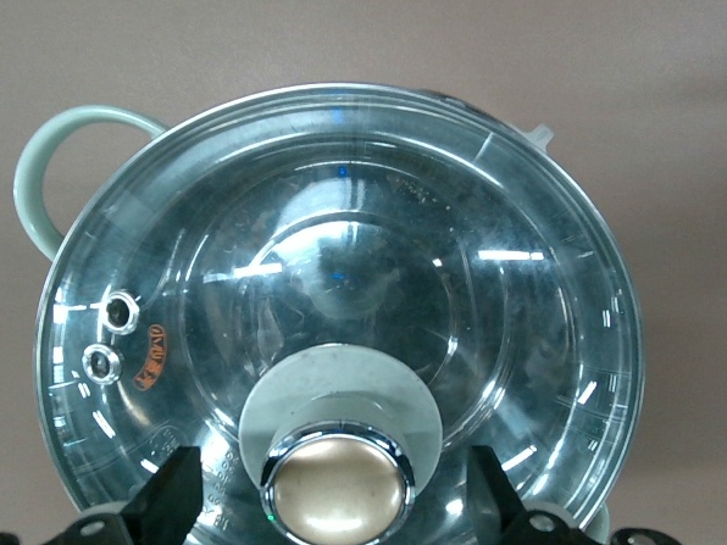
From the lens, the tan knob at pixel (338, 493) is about 13 cm away.
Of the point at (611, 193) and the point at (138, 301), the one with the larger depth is the point at (611, 193).
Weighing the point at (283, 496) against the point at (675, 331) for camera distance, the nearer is the point at (283, 496).
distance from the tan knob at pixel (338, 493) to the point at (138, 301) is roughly 11 cm
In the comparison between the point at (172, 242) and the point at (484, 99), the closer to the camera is the point at (172, 242).
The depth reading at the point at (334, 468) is 13 cm.
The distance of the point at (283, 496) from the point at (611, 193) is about 28 cm.
